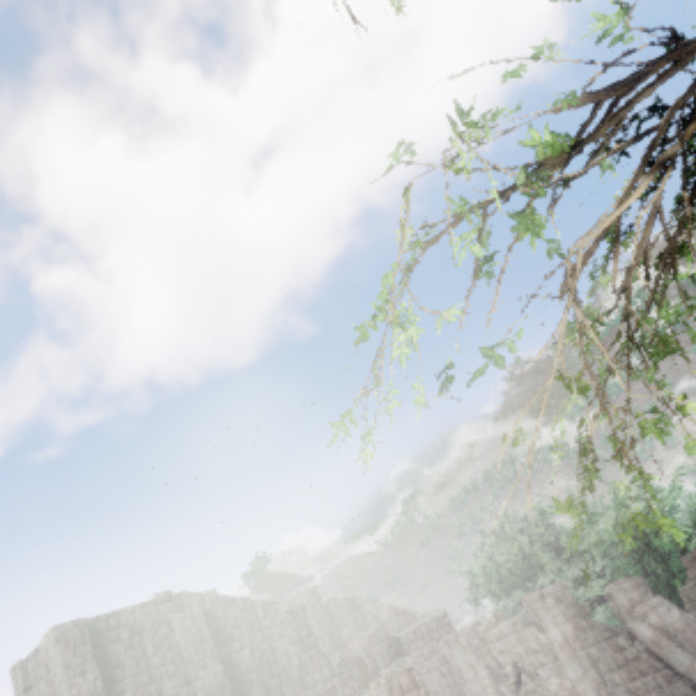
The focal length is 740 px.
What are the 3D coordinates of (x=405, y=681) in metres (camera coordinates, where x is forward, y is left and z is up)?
(15.37, -1.03, -6.91)

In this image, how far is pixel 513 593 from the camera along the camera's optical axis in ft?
140

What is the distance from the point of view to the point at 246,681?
2992cm

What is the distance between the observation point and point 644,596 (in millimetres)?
31687

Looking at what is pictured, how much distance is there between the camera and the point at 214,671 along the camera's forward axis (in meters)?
28.9

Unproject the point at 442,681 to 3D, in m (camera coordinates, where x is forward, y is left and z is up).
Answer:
(32.12, -3.69, -14.34)

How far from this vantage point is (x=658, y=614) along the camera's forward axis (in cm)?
2605

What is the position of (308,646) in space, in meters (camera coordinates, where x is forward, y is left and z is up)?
(32.78, 2.05, -13.47)

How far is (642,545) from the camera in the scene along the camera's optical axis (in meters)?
35.2

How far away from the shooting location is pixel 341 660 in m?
33.3

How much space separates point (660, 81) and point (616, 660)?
28.5 meters

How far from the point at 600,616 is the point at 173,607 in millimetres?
21032

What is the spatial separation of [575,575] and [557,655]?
11175 millimetres

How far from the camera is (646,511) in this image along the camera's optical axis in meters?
36.4

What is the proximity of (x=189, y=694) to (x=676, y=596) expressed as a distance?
21512 mm

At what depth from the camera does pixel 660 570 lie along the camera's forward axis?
34.9 meters

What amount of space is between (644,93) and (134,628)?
3021cm
